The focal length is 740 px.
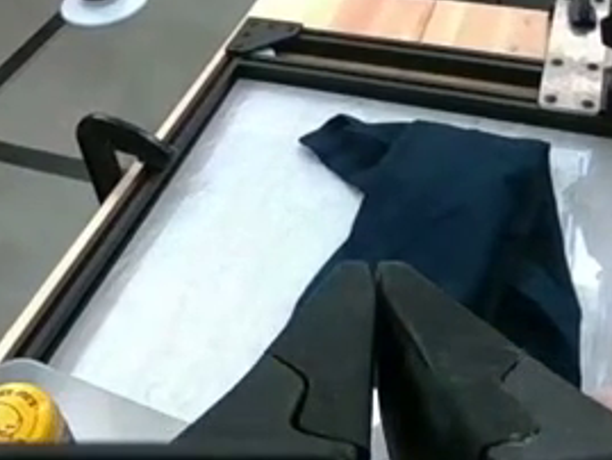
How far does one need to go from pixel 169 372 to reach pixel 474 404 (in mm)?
457

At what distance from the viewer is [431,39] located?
2.394 ft

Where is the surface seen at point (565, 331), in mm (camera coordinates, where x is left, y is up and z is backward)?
(-164, -63, -469)

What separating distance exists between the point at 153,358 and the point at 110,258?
0.10m

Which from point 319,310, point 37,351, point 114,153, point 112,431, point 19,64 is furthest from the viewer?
point 19,64

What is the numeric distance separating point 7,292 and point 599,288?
1499mm

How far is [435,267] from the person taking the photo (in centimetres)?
51.6

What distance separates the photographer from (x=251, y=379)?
7.0 cm

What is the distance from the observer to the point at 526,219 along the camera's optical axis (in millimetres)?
535

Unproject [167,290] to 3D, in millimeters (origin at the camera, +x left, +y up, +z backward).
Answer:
(103, -44, -554)

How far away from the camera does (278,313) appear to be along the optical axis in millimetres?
530

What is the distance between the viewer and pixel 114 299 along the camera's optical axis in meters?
0.55

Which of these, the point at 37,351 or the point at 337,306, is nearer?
the point at 337,306

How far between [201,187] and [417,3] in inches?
13.20

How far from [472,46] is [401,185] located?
0.728 feet

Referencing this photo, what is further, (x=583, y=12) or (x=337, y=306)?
(x=583, y=12)

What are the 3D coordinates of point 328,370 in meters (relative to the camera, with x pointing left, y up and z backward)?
(-0.002, -0.013, -0.071)

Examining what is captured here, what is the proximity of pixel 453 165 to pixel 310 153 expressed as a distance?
135 millimetres

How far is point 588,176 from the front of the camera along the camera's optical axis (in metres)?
0.60

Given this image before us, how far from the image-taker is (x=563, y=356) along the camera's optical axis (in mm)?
464

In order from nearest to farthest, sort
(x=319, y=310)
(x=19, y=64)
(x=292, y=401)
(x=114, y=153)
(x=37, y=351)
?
(x=292, y=401)
(x=319, y=310)
(x=37, y=351)
(x=114, y=153)
(x=19, y=64)

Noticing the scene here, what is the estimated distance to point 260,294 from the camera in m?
0.54

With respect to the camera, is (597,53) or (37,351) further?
(597,53)
